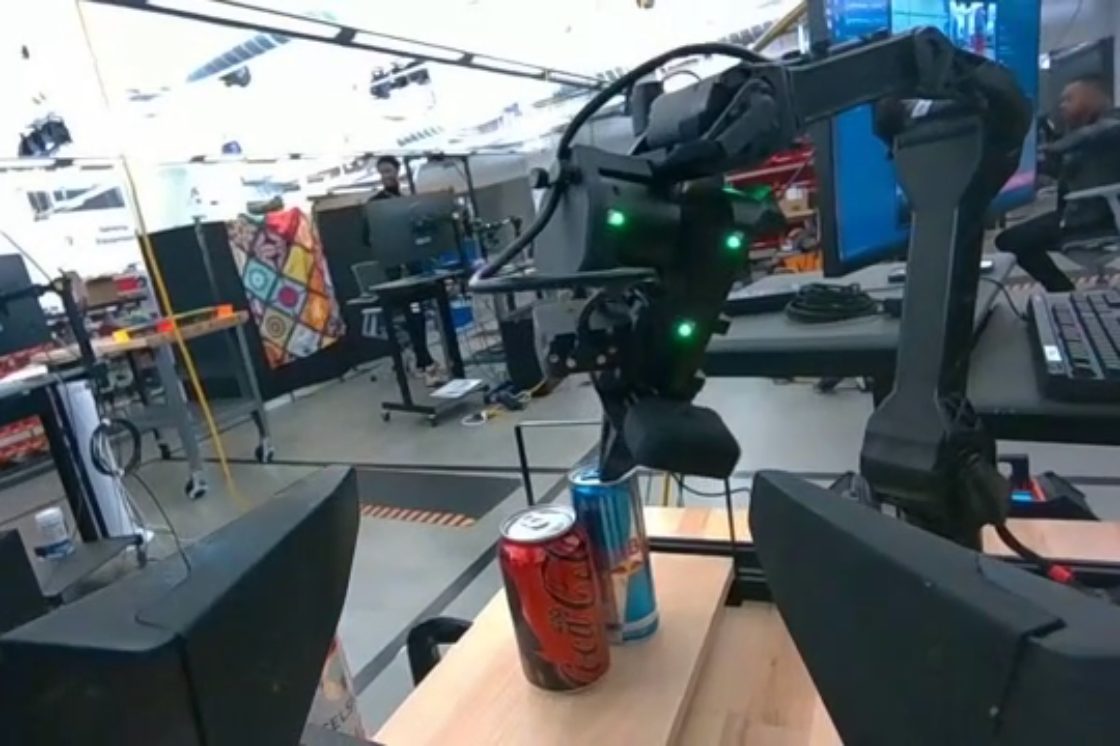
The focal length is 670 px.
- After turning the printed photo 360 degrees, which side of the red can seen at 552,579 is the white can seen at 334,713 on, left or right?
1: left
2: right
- 1
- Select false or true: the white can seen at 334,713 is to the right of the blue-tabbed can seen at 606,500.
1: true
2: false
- 2
